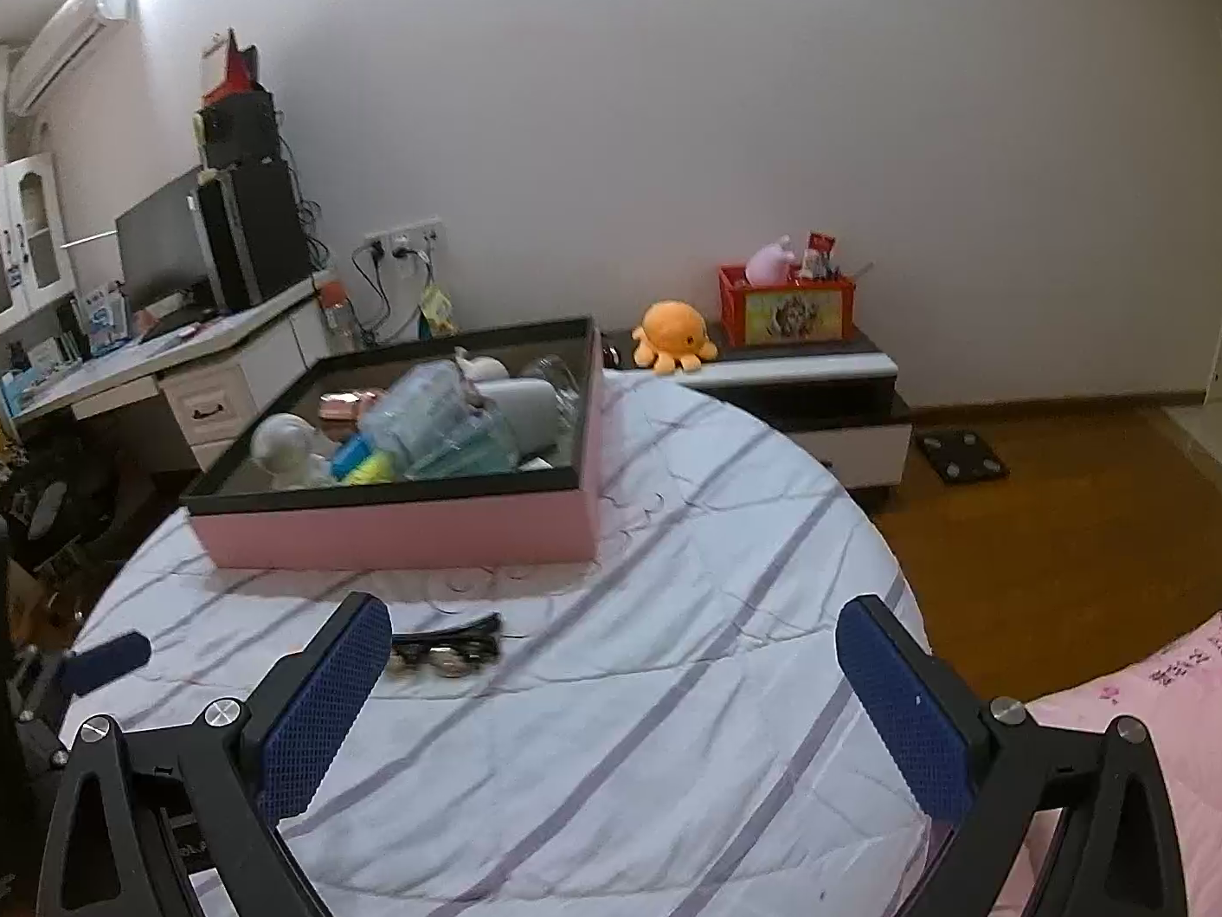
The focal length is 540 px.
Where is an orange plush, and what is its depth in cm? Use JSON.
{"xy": [671, 332], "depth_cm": 117.2}
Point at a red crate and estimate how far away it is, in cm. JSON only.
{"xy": [800, 309], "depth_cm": 121.2}
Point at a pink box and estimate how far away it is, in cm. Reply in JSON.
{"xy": [517, 517], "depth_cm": 26.5}
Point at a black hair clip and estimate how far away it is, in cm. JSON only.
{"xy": [464, 649], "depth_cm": 22.5}
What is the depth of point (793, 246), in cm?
121.2
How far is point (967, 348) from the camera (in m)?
1.45
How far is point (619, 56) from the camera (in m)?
1.09
